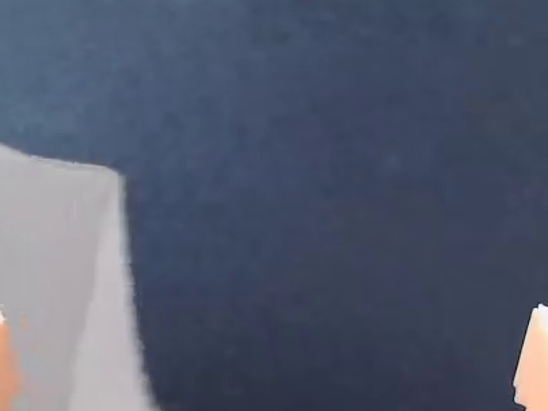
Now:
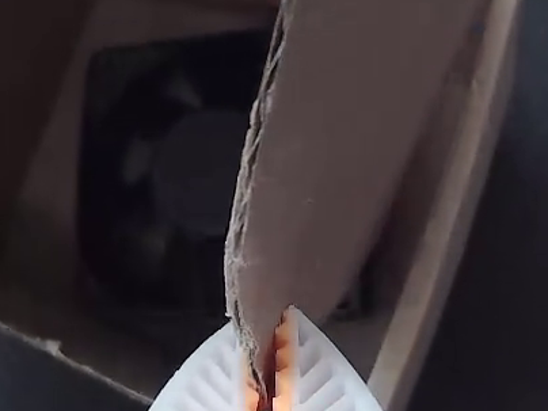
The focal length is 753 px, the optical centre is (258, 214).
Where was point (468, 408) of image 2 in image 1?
out of view
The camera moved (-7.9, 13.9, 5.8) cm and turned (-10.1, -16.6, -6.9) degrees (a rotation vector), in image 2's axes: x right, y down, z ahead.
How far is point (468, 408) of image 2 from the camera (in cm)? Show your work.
Same point in image 1: out of view, so can't triangulate
Estimated depth ≈ 22.9 cm
